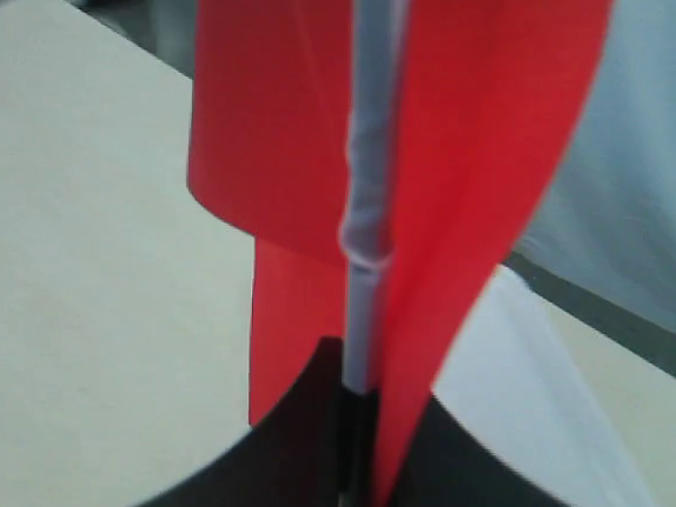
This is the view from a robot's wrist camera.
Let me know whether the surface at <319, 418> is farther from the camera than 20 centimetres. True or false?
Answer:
false
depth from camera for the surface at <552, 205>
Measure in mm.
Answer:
1009 millimetres
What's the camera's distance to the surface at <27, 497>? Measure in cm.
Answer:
30.4 centimetres
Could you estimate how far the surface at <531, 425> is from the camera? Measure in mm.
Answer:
381 millimetres
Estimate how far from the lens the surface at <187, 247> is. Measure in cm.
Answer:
44.5 centimetres
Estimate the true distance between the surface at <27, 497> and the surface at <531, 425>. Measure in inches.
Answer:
11.6 inches
